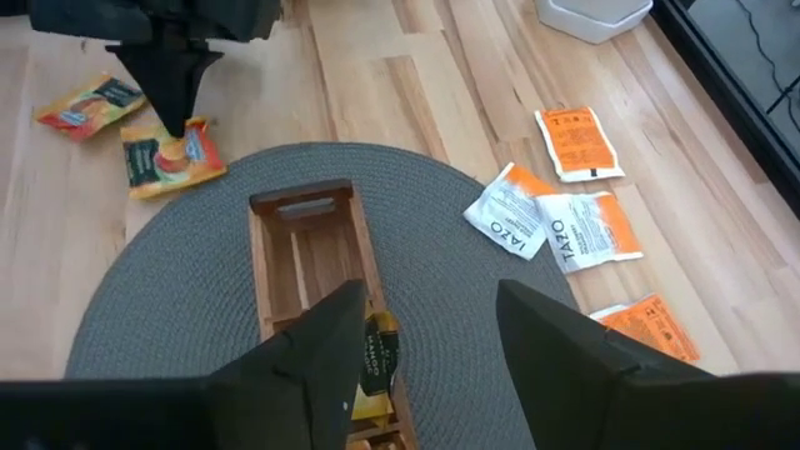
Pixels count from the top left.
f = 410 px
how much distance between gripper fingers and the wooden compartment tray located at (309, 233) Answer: Approximately 22.7 cm.
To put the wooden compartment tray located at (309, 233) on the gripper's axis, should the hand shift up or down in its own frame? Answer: Down.
